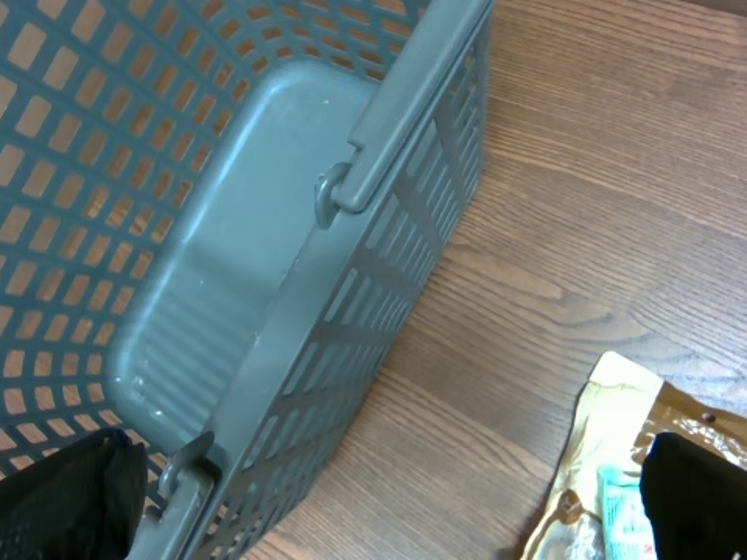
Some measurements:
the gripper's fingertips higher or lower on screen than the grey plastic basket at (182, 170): lower
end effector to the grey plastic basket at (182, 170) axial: 37 centimeters
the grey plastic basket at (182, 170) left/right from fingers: 17 centimeters to the left
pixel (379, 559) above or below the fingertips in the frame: below
